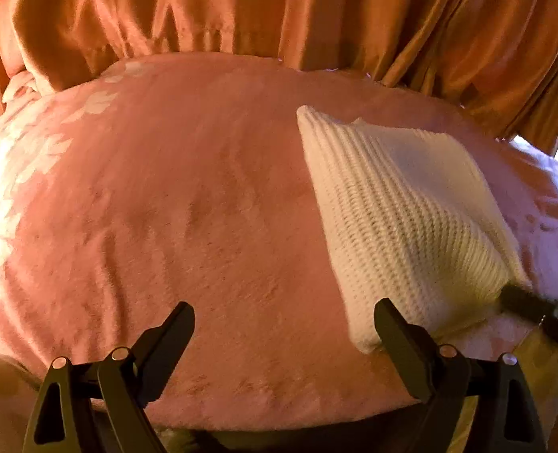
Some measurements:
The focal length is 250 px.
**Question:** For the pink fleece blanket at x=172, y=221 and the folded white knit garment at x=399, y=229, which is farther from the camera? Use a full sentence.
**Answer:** Comparing the pink fleece blanket at x=172, y=221 with the folded white knit garment at x=399, y=229, the object at greater depth is the pink fleece blanket.

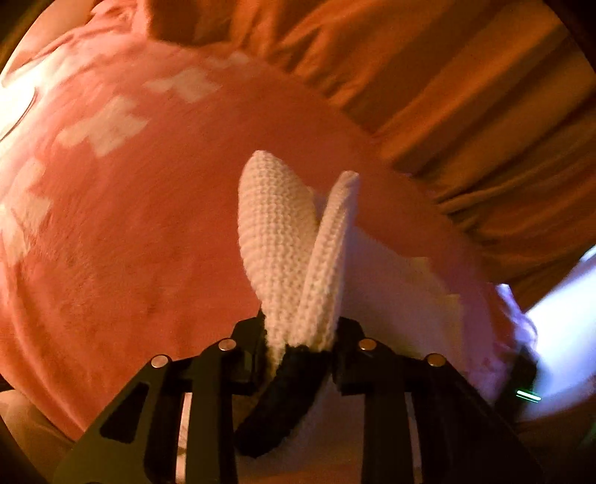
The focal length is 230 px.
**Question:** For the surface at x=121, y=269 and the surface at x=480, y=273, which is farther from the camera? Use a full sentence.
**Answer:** Comparing the surface at x=121, y=269 with the surface at x=480, y=273, the object at greater depth is the surface at x=480, y=273.

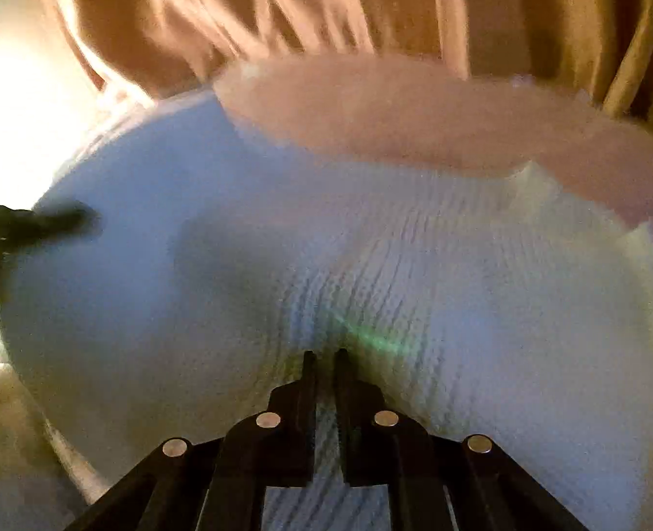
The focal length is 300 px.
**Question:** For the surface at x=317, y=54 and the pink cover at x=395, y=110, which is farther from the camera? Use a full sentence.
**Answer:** Comparing the surface at x=317, y=54 with the pink cover at x=395, y=110, the object at greater depth is the surface at x=317, y=54.

